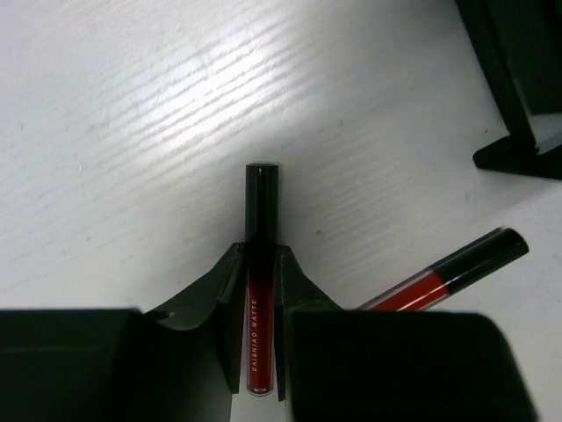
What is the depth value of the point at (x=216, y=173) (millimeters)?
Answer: Roughly 144 mm
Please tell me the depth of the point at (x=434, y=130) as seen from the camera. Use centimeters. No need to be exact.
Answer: Roughly 14 cm
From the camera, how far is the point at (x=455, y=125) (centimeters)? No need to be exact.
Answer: Roughly 14 cm
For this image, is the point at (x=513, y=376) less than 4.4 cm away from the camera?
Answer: Yes
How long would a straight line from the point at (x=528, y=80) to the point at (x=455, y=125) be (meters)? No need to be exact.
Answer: Roughly 0.03 m
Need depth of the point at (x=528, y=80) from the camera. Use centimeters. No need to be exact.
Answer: Roughly 11 cm
